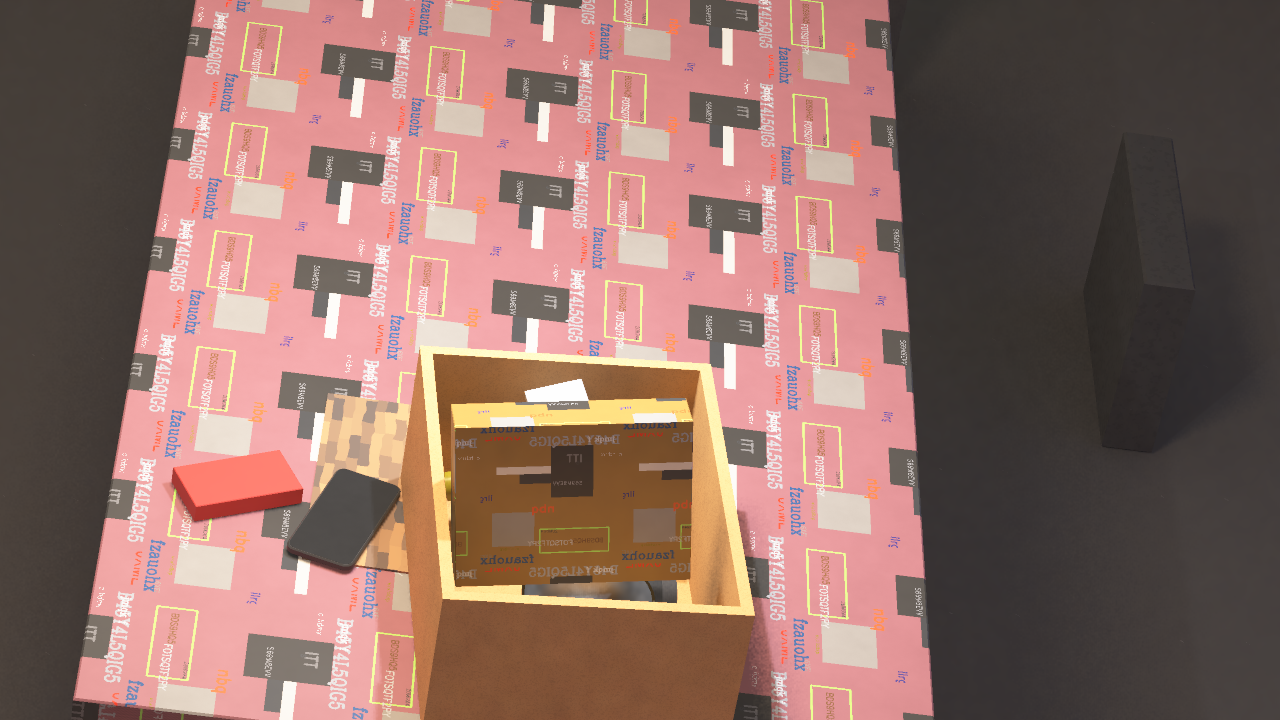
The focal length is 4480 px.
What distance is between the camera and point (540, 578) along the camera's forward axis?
435.8 centimetres

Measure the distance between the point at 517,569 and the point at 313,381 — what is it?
1.617 feet

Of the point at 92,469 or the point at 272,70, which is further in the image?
the point at 92,469

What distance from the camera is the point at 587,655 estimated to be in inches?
168.43

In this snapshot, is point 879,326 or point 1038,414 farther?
point 1038,414

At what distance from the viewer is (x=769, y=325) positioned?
495.6cm

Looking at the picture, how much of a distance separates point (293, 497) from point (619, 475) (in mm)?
415

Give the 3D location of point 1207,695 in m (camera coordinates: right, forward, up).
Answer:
(0.764, 6.030, -0.452)

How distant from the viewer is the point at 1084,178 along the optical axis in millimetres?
7019

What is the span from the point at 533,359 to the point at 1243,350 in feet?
7.811

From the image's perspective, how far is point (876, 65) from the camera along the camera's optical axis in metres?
5.427

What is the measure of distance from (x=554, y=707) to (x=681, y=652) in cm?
13.7

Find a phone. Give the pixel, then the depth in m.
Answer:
[343,519], 4.553 m

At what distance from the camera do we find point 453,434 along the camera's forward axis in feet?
14.153

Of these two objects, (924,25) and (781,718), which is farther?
(924,25)

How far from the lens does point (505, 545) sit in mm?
4341

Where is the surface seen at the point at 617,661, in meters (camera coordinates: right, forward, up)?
(-0.022, 4.286, -0.289)

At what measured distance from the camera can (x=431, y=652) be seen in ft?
14.041
